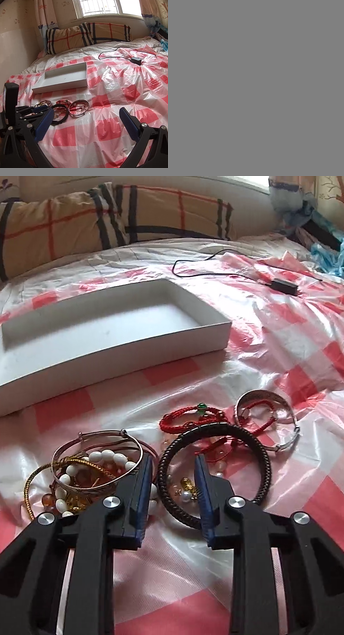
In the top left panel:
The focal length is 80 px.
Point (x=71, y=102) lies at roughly 0.27 m from the camera.
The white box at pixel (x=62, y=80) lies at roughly 0.41 m from the camera.
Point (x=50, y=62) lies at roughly 0.74 m from the camera.
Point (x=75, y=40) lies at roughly 0.87 m from the camera.
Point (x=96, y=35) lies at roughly 0.86 m from the camera.
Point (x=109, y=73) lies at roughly 0.33 m from the camera.
